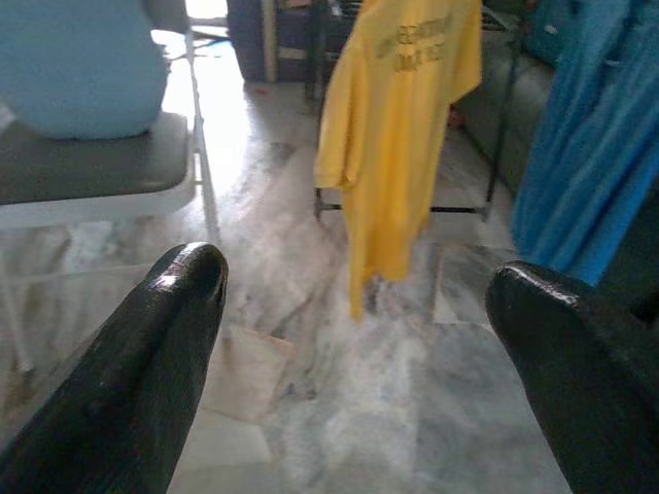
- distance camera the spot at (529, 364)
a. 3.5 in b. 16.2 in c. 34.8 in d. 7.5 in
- a
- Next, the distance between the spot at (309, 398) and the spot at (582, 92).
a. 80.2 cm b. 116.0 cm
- a
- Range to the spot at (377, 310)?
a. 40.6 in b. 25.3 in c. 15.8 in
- a
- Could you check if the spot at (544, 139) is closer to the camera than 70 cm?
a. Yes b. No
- b
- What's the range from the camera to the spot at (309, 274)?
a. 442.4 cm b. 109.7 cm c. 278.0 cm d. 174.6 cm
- b
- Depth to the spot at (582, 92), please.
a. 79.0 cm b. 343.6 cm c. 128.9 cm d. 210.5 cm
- a
